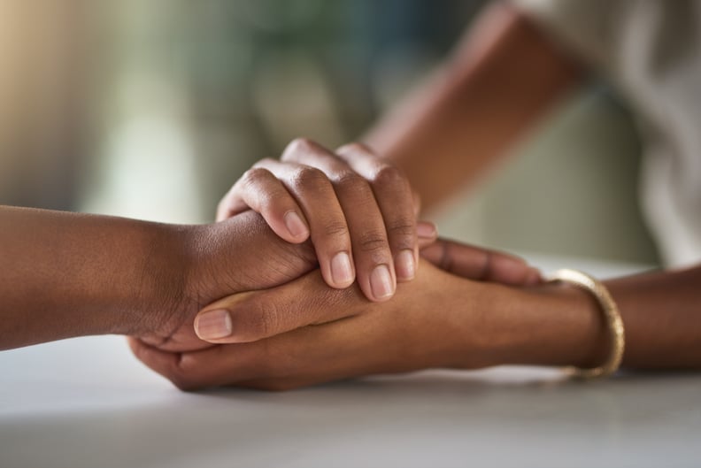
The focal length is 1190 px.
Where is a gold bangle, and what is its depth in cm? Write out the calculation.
Position in the image: (607, 315)
Edges: (583, 272), (612, 372)
Apparent size = √((612 − 583)² + (372 − 272)²) = 104 px
Physical size ≈ 5.8 cm
Distance = focal length × physical size ÷ apparent size = 1190 × 5.8 ÷ 104 = 66.4 cm
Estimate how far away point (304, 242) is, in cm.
59.9
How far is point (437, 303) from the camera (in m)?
0.624
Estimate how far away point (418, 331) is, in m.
0.618
